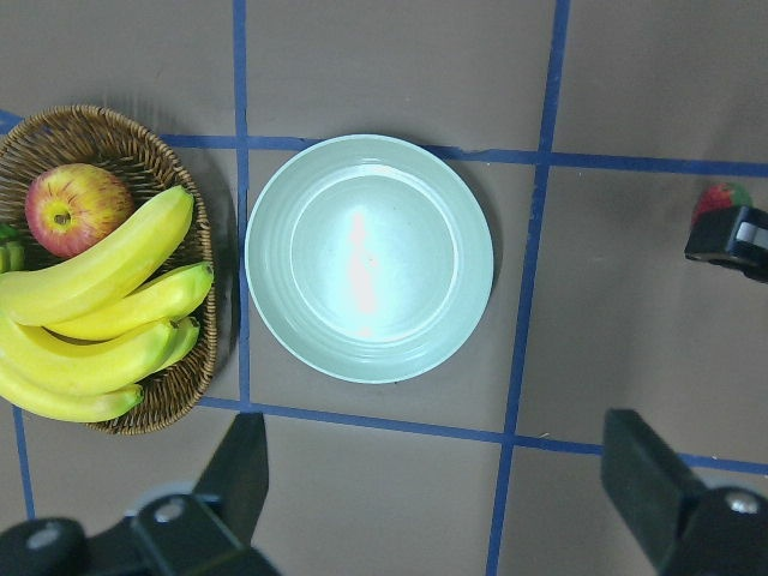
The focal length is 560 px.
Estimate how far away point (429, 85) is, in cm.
41.9
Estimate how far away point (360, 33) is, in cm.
41.7
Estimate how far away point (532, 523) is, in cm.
50.0
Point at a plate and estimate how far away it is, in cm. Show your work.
Location: (367, 256)
Edges: (369, 135), (369, 383)
Span in the image = 383 - 135 = 248 px
Physical span ~ 19.6 cm
Distance = focal length * physical span / span in the image = 560 * 19.6 / 248 = 44.3 cm
